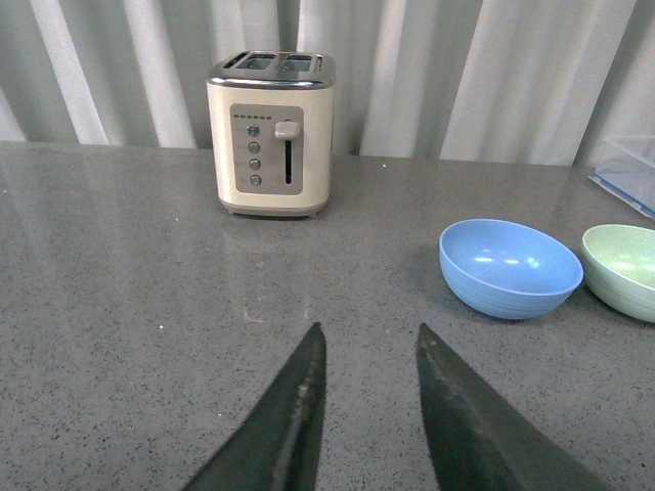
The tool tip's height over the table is 0.19 m.
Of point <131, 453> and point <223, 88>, point <223, 88> is higher.
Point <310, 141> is 0.11 m above the table.
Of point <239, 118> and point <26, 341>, point <239, 118> is higher.
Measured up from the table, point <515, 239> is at 0.04 m.
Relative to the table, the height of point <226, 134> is 0.12 m.
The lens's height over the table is 0.26 m.
